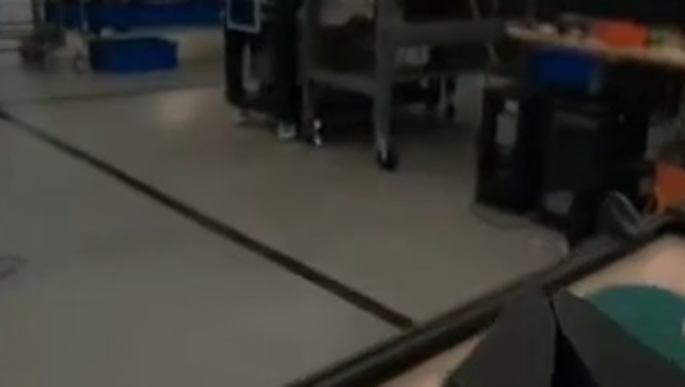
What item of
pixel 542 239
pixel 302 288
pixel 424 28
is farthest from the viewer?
pixel 424 28

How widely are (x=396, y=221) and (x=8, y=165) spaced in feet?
6.150

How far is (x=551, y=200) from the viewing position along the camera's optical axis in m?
3.152

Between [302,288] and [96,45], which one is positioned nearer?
[302,288]

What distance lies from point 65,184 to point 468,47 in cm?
224.7

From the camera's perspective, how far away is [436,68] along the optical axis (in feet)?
13.853

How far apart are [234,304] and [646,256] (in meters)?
1.915

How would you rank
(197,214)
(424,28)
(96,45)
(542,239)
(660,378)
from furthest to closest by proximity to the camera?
1. (96,45)
2. (424,28)
3. (197,214)
4. (542,239)
5. (660,378)

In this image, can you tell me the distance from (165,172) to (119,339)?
1575 millimetres

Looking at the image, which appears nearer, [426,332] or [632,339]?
[632,339]

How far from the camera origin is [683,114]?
3.051 meters

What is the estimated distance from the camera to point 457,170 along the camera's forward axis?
388.4 cm

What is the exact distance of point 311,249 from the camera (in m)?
2.913

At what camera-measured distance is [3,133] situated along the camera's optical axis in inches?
170.52

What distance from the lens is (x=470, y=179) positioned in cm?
376.1

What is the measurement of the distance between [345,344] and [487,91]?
1566 millimetres

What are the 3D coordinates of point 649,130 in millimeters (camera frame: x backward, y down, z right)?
(-3107, -276, 1338)

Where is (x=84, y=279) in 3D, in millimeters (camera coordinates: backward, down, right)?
(-2660, 283, -824)

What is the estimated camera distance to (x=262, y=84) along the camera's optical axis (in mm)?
4515

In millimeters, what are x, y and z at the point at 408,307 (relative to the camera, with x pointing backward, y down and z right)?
(-2442, 369, 220)

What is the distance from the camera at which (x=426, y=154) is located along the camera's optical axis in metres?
4.153

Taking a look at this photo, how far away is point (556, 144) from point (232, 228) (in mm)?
1372

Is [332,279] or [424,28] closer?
[332,279]
